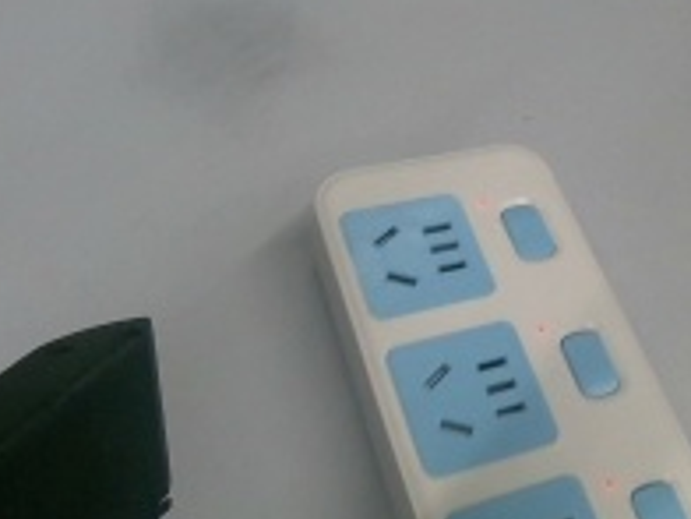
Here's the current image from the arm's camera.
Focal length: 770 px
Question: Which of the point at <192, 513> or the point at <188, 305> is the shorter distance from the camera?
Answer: The point at <192, 513>.

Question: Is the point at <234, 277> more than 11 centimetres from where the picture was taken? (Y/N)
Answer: Y.

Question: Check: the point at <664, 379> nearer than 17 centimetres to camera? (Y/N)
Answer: N.

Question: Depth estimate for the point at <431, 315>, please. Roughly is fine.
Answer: Roughly 19 centimetres.

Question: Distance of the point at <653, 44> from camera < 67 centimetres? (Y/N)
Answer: Y.

